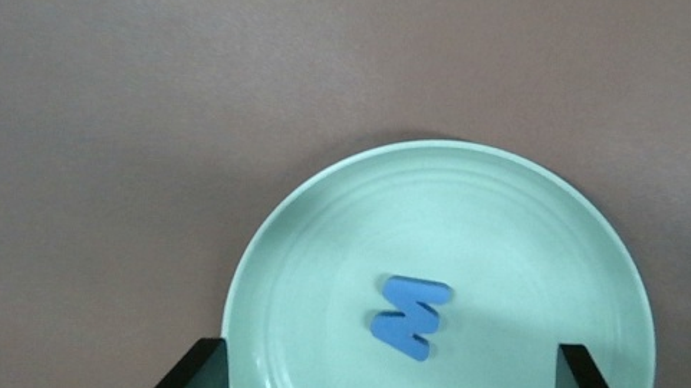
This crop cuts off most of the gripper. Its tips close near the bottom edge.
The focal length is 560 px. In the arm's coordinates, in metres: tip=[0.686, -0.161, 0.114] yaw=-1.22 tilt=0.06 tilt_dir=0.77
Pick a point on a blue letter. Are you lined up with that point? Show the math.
Blue letter: pixel (410, 315)
Going straight down, the gripper lands at: (413, 281)
Gap right in the image: about -0.002 m
Gap up in the image: about -0.017 m
Image right, in the arm's axes = (cos(yaw), sin(yaw)) = (cos(-1.22), sin(-1.22)) = (0.344, -0.939)
Image up, in the arm's axes = (-sin(yaw), cos(yaw)) = (0.939, 0.344)
Move = gap right * image right + gap up * image up = -0.002 * (0.344, -0.939) + (-0.017) * (0.939, 0.344) = (-0.017, -0.004) m
Goal = tip + move = (0.686, -0.161) + (-0.017, -0.004) = (0.669, -0.165) m
Distance to move = sqrt((-0.017)^2 + (-0.004)^2) = 0.017 m
Lined up (within 0.02 m)? 0.017 < 0.02, so yes
